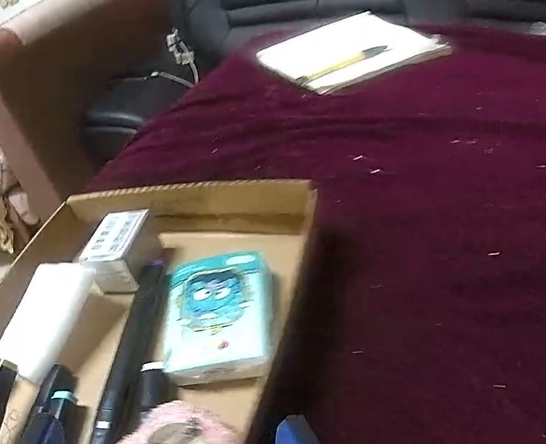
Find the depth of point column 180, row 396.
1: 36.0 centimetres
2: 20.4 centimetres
2
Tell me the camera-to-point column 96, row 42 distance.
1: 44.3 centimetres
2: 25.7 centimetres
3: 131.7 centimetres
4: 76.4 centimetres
3
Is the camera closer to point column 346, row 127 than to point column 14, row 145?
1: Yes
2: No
1
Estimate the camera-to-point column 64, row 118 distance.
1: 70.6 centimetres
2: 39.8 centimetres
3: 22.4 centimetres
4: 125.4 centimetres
4
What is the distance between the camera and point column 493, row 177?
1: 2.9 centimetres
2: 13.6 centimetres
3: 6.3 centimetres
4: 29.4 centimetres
4
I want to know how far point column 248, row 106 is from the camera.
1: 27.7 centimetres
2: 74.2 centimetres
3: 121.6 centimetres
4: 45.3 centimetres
4
